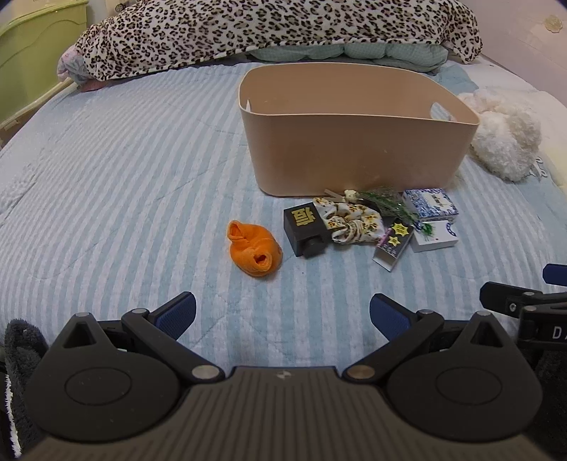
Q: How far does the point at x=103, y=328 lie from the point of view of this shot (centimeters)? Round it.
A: 8
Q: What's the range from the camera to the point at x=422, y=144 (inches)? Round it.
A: 10
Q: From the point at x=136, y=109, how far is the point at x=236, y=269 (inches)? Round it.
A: 21
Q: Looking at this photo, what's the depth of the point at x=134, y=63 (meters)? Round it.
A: 0.65
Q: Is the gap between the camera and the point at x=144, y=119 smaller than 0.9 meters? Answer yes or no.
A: yes
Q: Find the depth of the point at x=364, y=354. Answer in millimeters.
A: 206
